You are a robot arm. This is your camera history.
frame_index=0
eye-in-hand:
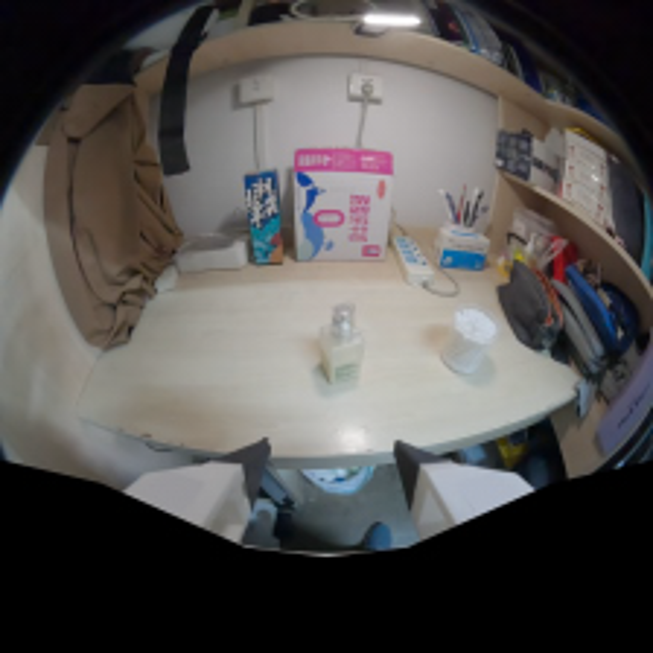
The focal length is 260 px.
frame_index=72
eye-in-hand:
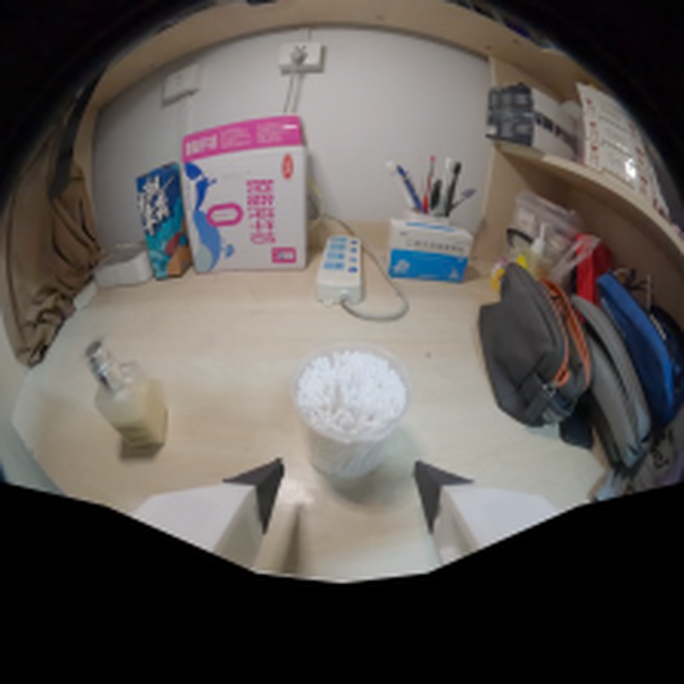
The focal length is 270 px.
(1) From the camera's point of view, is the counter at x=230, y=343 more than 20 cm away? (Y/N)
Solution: Y
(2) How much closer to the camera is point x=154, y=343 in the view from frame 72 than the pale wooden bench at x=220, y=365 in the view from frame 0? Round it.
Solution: 7 cm
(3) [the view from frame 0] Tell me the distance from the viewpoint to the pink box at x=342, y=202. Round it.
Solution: ~52 cm
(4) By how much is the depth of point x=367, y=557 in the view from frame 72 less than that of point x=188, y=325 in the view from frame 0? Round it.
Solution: 30 cm
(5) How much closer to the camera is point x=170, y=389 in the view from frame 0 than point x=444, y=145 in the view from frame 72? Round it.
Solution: 8 cm
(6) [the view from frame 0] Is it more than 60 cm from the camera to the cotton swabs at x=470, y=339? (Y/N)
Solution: N
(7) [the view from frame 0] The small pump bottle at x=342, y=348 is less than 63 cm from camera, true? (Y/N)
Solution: Y
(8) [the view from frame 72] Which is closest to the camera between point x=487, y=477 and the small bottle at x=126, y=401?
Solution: The small bottle at x=126, y=401
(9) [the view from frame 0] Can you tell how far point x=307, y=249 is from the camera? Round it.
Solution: ~59 cm
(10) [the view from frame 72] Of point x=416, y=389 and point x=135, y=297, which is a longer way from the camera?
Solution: Point x=135, y=297
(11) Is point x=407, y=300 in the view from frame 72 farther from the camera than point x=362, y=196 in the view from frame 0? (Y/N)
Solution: N
